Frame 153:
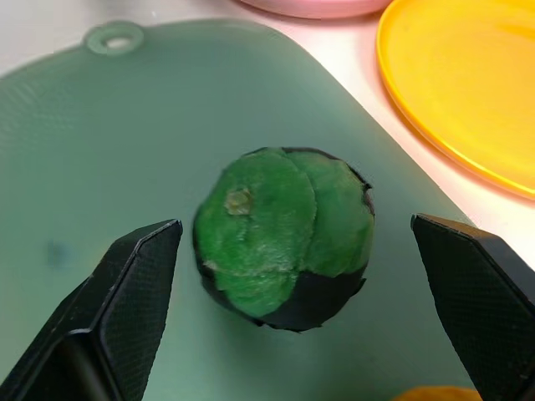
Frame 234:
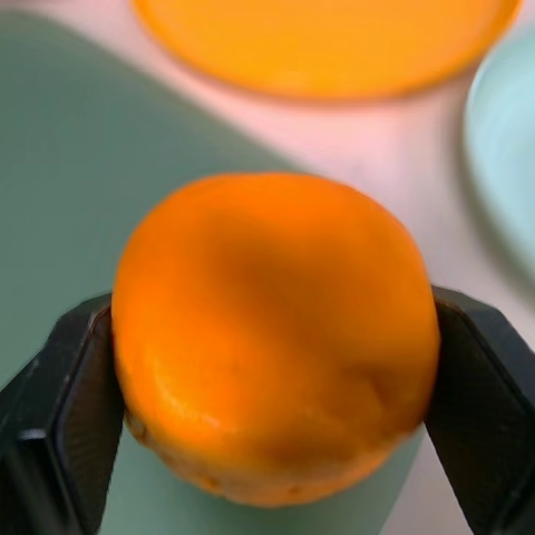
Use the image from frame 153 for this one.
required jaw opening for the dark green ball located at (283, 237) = 0.057 m
